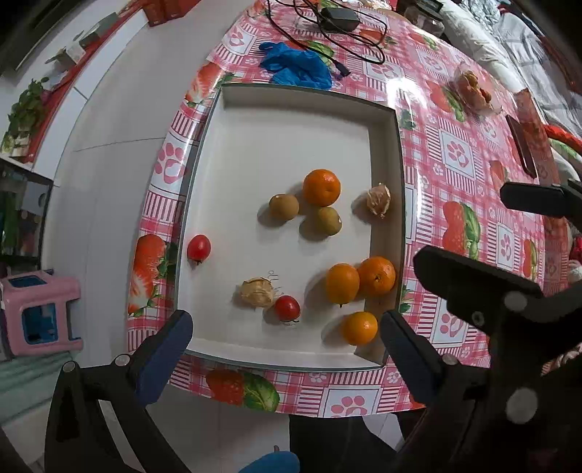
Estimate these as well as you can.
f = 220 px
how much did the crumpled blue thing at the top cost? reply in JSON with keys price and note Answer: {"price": null, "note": "can't tell the price from a photo"}
Depth of the crumpled blue plastic bag near 297,66 from the viewer (cm)? Return JSON. Answer: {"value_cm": 22.7}
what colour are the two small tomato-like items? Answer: They're red.
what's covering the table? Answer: A pink and white checked tablecloth with strawberry prints.
